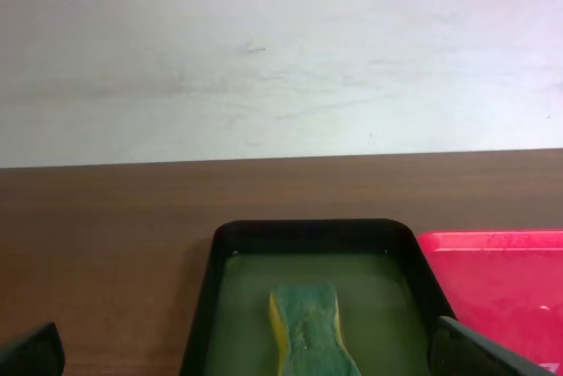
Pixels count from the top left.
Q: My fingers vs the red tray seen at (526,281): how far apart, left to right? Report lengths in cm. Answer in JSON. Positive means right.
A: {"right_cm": 25.7}
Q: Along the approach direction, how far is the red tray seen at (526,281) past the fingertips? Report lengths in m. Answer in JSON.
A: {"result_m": 0.206}
